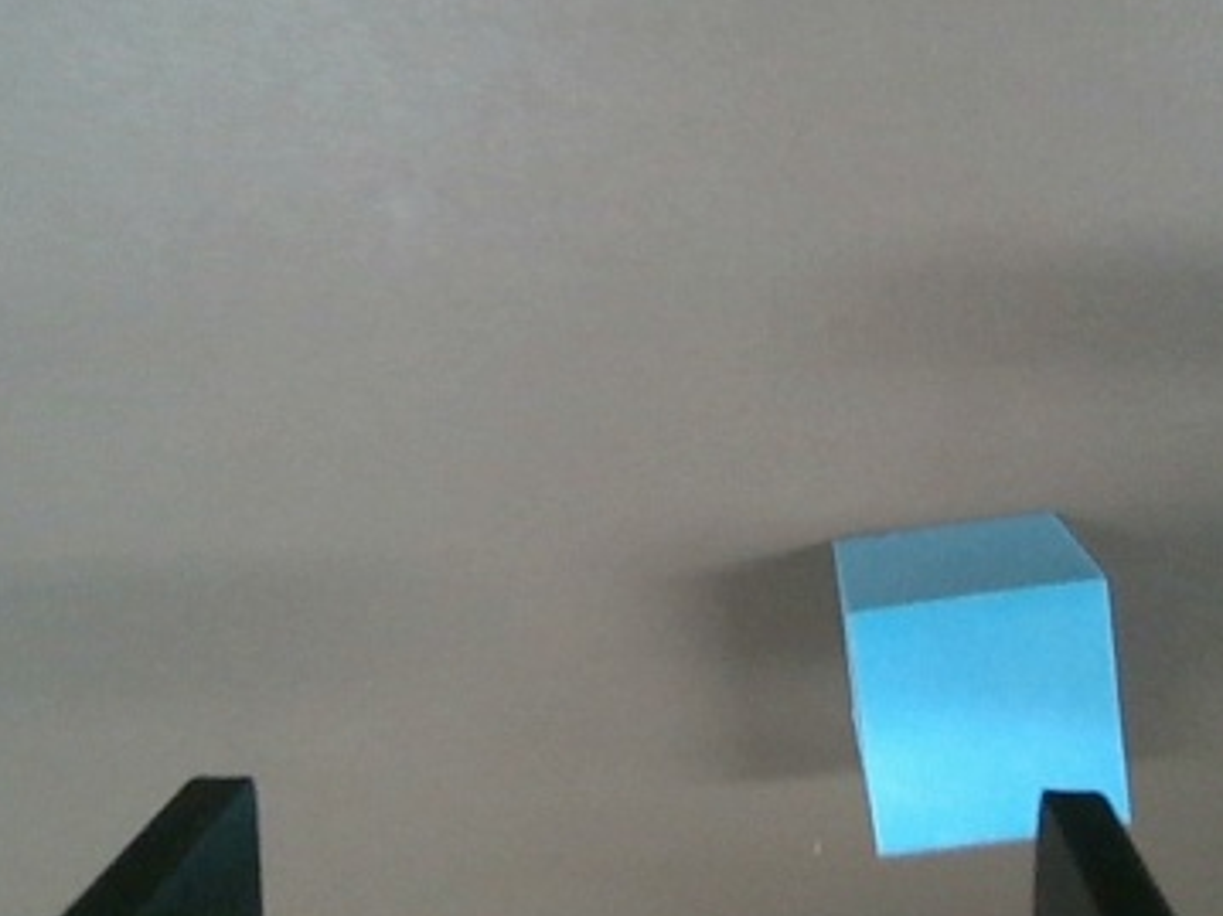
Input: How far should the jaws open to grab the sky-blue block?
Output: around 6.1 centimetres
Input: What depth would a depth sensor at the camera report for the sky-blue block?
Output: around 30.5 centimetres
